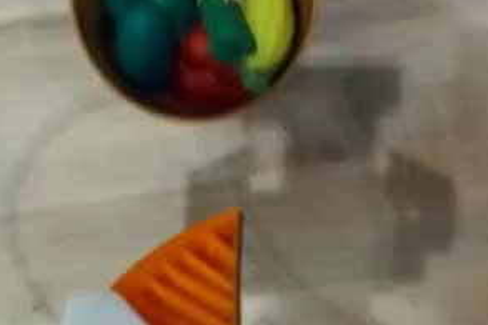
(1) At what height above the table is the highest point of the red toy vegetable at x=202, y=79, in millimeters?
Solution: 81 mm
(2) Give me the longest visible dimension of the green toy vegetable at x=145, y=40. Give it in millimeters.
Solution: 54 mm
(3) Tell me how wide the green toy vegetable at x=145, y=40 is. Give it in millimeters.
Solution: 38 mm
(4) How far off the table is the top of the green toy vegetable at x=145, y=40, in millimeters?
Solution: 90 mm
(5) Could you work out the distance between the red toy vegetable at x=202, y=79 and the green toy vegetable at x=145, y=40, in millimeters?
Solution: 42 mm
